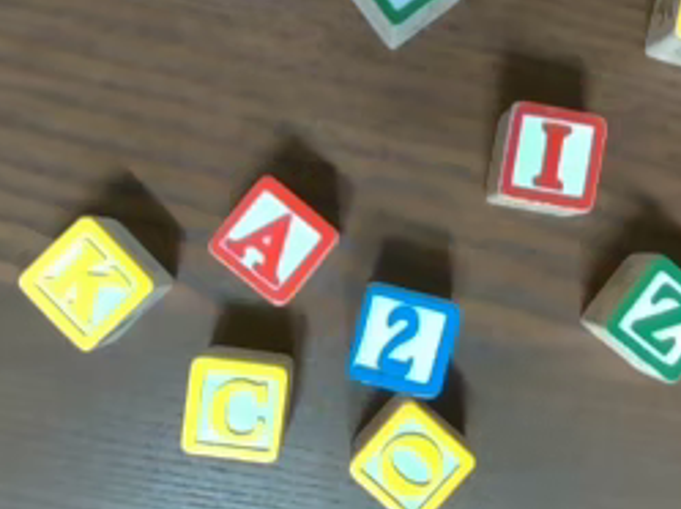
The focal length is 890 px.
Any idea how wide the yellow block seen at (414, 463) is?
1.2 in
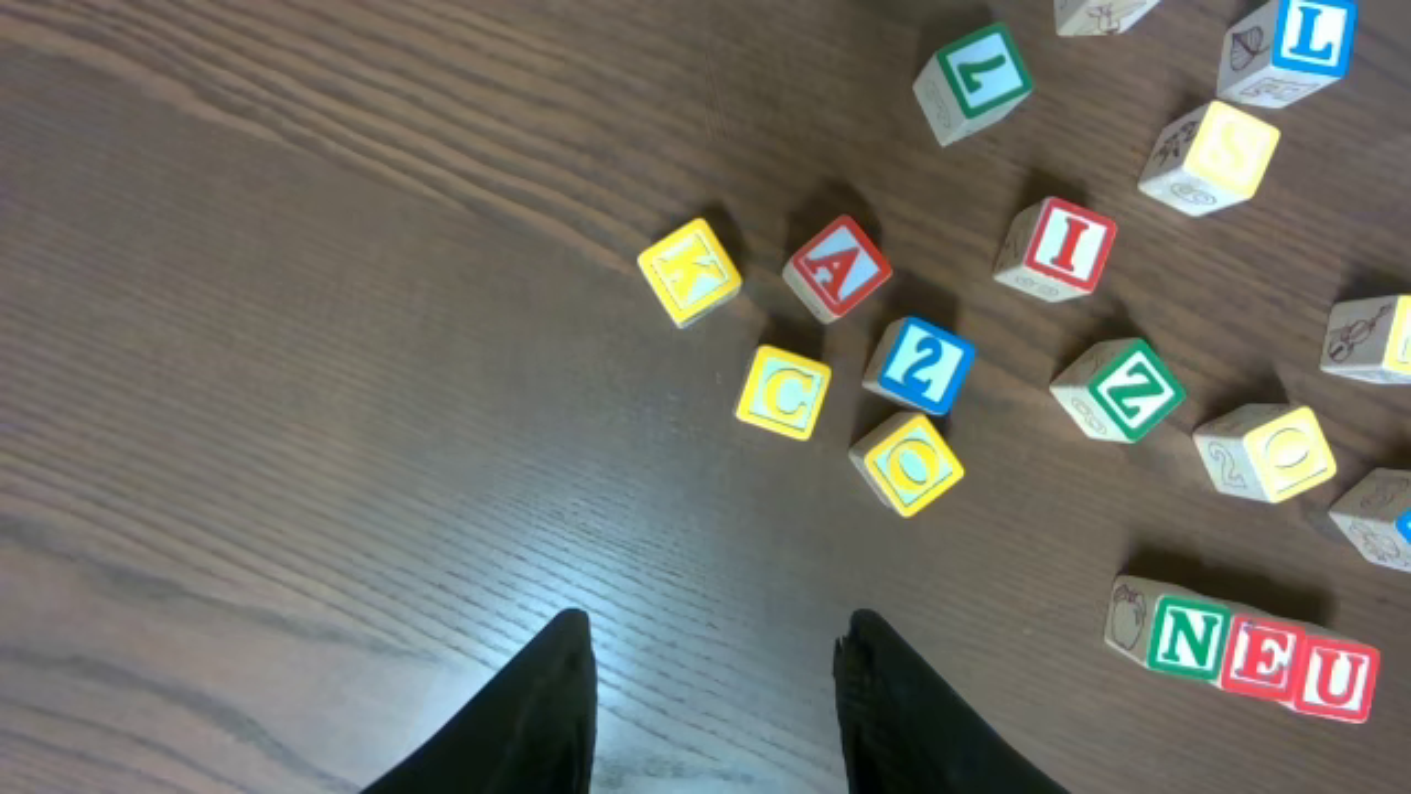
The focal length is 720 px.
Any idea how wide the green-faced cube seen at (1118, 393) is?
1.6 in
